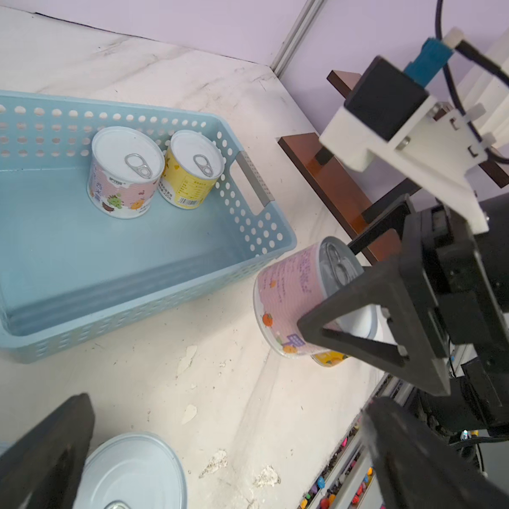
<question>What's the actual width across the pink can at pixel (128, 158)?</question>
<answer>Looks like 7.1 cm.</answer>
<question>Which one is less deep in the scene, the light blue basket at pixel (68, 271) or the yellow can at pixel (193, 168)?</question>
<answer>Pretty sure it's the light blue basket.</answer>
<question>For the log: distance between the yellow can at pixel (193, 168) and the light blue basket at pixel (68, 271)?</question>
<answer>Roughly 17.5 cm in a straight line.</answer>
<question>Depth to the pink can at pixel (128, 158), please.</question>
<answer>31.0 cm or so.</answer>
